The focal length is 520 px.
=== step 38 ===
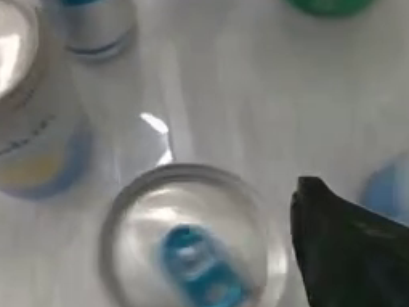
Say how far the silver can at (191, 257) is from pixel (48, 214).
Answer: approximately 0.158 metres
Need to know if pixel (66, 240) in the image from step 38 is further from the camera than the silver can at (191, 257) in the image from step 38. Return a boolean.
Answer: true
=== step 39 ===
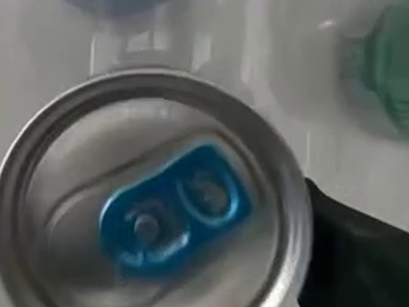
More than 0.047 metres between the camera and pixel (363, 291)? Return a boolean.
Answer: true
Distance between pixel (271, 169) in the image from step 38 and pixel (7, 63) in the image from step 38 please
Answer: approximately 0.167 metres
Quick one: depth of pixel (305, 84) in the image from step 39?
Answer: approximately 0.229 metres
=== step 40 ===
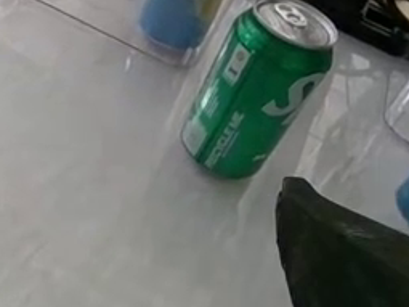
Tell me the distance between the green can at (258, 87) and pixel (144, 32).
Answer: approximately 0.179 metres
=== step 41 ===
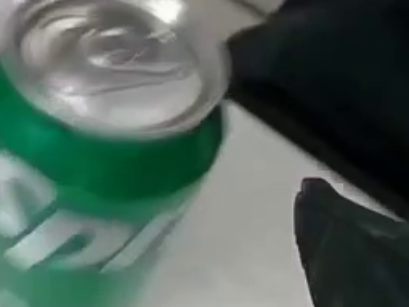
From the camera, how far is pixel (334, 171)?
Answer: approximately 0.309 metres
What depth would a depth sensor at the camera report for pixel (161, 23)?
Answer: approximately 0.130 metres
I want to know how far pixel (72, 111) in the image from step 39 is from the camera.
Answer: approximately 0.093 metres
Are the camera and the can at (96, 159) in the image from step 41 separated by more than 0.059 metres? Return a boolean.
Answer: true
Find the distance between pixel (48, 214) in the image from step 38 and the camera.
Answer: approximately 0.281 metres
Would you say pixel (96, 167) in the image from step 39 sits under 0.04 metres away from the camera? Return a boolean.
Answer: false
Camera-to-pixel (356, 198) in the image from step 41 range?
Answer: approximately 0.300 metres
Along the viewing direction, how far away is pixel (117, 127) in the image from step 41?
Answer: approximately 0.107 metres
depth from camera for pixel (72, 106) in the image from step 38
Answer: approximately 0.213 metres
